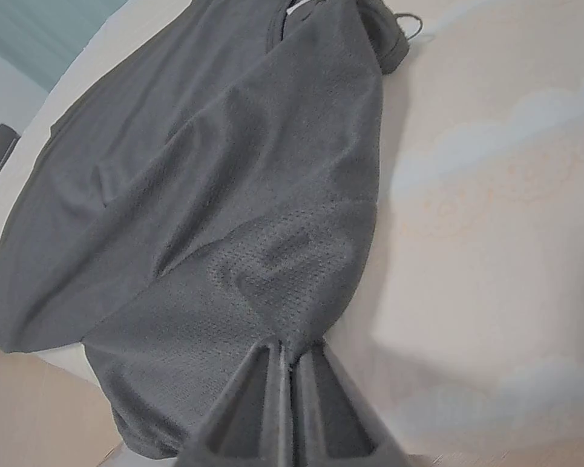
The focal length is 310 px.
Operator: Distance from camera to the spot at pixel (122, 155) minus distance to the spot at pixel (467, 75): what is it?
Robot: approx. 13.5cm
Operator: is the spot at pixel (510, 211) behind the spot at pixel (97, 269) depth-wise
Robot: no
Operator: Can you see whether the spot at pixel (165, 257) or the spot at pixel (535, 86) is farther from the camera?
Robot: the spot at pixel (165, 257)
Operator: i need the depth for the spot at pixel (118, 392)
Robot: approx. 14.6cm
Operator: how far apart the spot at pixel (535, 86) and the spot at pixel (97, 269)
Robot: approx. 25.3cm
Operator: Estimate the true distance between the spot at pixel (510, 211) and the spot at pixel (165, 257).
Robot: approx. 15.1cm
